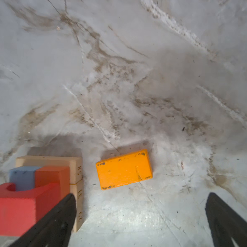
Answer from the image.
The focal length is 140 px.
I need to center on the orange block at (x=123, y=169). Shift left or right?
I'd say left.
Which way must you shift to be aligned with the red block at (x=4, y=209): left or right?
Confirmed: left.
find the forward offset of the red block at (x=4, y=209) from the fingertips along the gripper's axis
Approximately 0.9 cm.
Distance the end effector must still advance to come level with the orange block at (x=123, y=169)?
5.2 cm along the approach axis.
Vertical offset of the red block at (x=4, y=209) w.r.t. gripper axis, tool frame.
Target offset 2.1 cm down.
